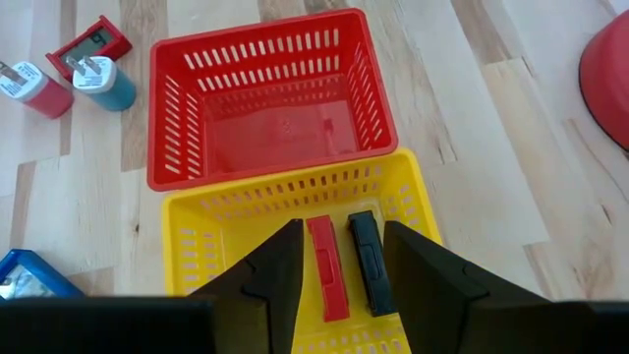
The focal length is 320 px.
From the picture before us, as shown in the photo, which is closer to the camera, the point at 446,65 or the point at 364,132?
the point at 364,132

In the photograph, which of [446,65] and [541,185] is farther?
[446,65]

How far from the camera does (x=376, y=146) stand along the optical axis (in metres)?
0.214

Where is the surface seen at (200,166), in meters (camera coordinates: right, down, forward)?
(-0.089, -0.010, 0.249)

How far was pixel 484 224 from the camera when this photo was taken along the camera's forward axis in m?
0.231

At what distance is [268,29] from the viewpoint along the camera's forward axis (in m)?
0.227

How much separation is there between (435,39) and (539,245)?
0.611 feet

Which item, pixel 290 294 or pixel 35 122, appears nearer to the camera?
pixel 290 294

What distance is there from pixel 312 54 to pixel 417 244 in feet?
0.667

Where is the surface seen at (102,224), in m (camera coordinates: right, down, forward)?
(-0.166, 0.035, 0.247)

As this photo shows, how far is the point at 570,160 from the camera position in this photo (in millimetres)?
242

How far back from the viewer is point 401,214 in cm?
20.9

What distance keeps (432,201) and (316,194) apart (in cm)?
8.8

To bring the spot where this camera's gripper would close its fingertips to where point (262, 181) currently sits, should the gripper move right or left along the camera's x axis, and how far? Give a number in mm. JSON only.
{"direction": "left", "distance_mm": 42}

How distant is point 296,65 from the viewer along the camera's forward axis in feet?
0.848

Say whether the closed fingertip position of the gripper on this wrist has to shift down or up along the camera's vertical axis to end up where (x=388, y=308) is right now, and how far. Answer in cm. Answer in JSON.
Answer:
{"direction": "down", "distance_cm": 5.6}

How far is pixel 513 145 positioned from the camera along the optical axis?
24.8 centimetres

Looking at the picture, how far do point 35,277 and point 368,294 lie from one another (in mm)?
232

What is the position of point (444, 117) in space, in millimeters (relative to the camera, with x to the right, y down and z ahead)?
(104, -50, 258)

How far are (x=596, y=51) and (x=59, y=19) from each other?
0.481 metres

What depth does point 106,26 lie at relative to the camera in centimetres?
28.6

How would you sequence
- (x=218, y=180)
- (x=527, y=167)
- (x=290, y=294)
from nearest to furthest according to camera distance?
1. (x=290, y=294)
2. (x=218, y=180)
3. (x=527, y=167)

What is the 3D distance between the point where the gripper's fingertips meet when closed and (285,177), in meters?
0.089

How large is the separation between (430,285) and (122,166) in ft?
0.873

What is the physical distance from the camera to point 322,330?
0.213 metres

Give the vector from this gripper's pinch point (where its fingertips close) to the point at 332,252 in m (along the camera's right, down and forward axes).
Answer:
(0.000, 0.026, 0.085)

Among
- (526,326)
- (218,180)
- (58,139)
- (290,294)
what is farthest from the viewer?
(58,139)
